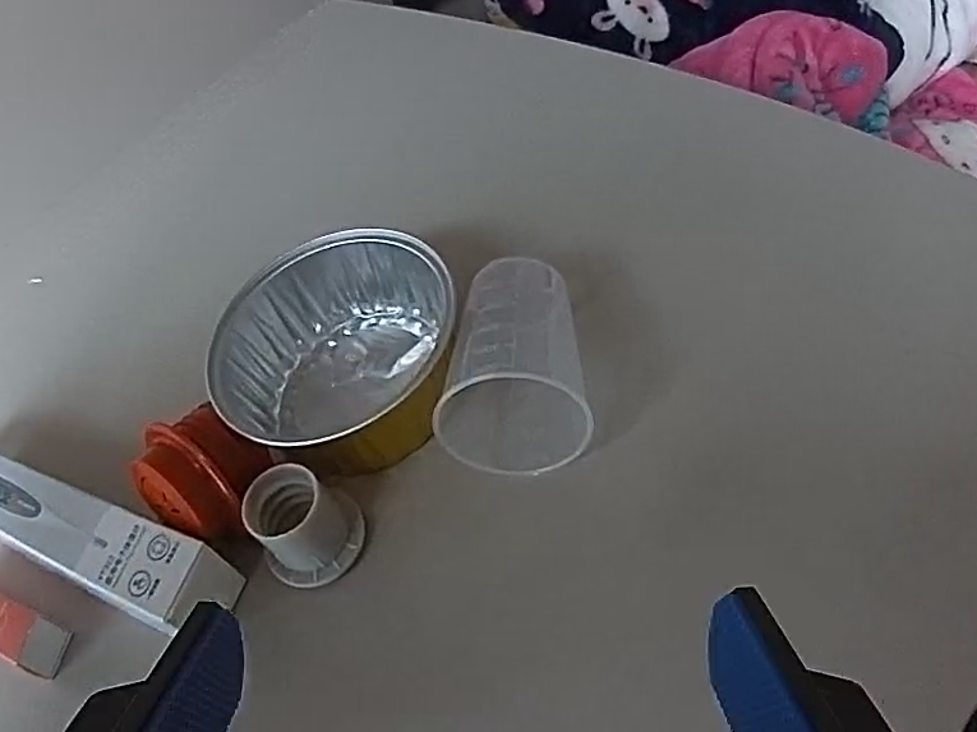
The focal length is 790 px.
Prompt: Which object lies further away from the lens, the foil bowl or the orange lid?
Response: the foil bowl

Prompt: Could you estimate how far the white thermometer box at x=81, y=528 is from the camera?
Response: 22.4 centimeters

Prompt: How far away does the small white cap sit from the point where this was shot?
Response: 20.6 centimeters

Prompt: How far is it from the small pink box at x=0, y=620 over to the grey table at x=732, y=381?
Response: 24.9 centimeters

Prompt: Can you estimate how wide the small white cap actually is?
Response: 3.8 centimeters

